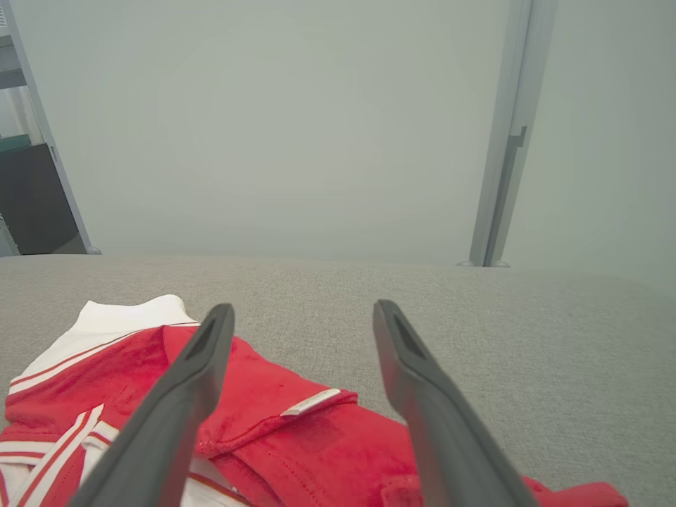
is the garment at (300,436) more distant from the lens than the grey post at (503,141)
No.
Need the farther of pixel (269,29) and pixel (601,475) from the camera.
pixel (269,29)
For the log: distance between the grey post at (503,141) and the garment at (300,436)? Measure in cm. Just the number.
66.7
If you measured straight from pixel (269,29) to pixel (667,396) with a ruler, what would you get? Measure in cm. Just the number.
73.9
Find the distance between pixel (160,202) and the camera. Measure in cm. Just the number.
81.2
